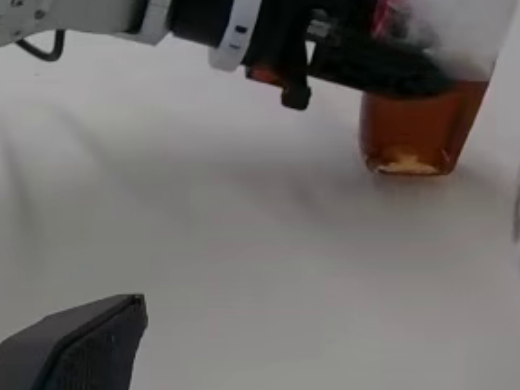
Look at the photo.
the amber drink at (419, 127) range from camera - 387 millimeters
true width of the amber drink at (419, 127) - 61 millimeters
